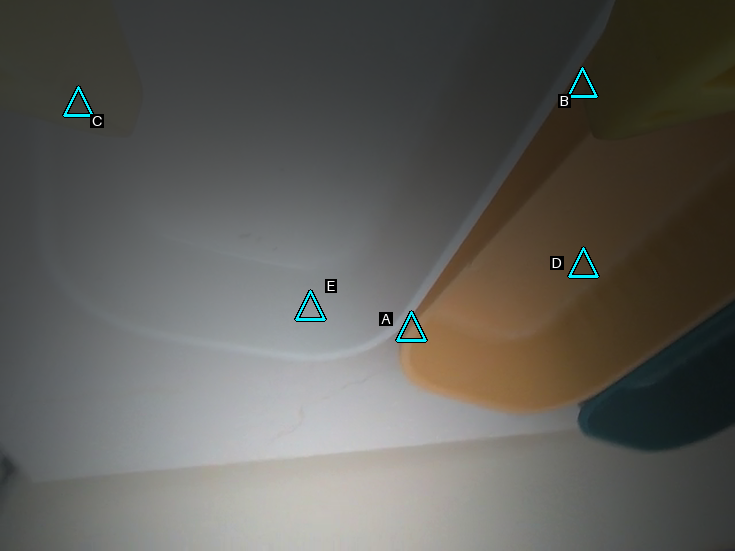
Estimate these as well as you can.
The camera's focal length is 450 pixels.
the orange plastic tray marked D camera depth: 0.309 meters
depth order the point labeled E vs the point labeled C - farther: the point labeled E
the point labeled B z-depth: 0.188 meters
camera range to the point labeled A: 0.236 meters
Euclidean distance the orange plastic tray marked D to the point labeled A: 0.149 meters
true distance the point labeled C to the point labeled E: 0.186 meters
